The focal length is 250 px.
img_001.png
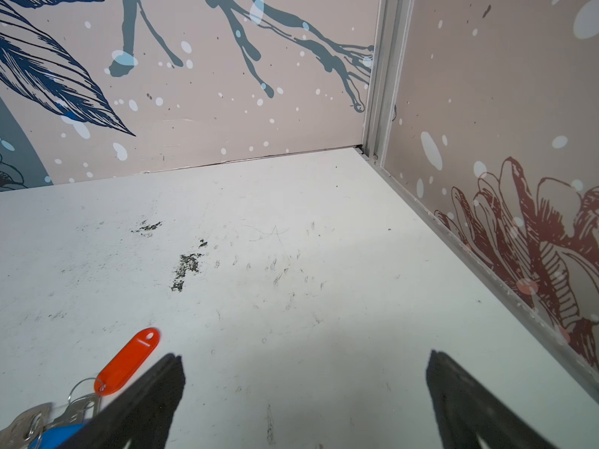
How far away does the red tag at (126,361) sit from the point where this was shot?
19.6 centimetres.

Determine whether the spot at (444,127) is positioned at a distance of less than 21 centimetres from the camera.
Nope.

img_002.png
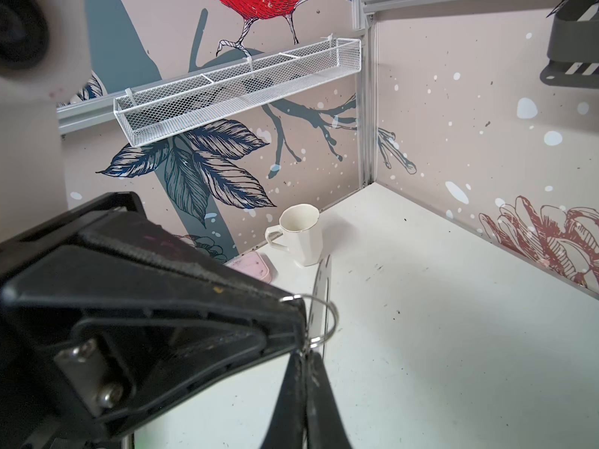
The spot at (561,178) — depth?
41.1 centimetres.

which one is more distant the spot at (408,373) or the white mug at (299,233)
The white mug at (299,233).

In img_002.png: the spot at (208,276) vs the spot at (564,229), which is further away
The spot at (564,229).

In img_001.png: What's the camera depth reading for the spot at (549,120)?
22.0 centimetres.

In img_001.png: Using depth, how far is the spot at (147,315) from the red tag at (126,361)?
3.8 centimetres.

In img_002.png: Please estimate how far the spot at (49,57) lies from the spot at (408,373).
46.0 centimetres.

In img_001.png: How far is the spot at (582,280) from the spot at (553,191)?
7.8 centimetres.

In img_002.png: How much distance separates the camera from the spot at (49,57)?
6.8 centimetres.

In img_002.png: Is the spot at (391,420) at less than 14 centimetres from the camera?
Nope.

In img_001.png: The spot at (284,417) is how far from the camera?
16.9 centimetres.

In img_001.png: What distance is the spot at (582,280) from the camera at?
21.9 centimetres.

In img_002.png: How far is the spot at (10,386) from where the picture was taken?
7.3 centimetres.

